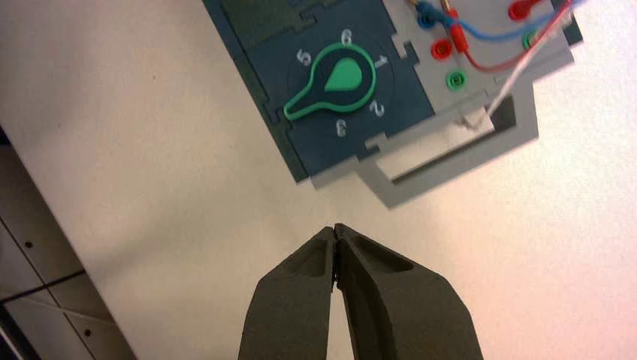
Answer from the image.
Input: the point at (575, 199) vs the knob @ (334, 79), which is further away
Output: the point at (575, 199)
